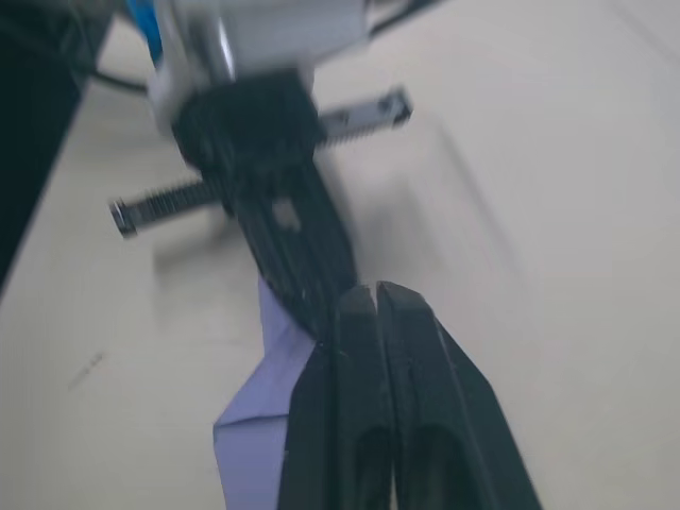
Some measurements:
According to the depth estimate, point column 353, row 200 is two hundred two millimetres from the camera.
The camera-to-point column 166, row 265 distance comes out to one hundred seventy-eight millimetres.
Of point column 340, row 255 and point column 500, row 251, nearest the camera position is point column 340, row 255.
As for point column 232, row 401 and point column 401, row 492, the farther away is point column 232, row 401.
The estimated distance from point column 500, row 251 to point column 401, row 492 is one hundred forty-five millimetres.
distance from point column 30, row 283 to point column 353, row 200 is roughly one hundred forty-four millimetres
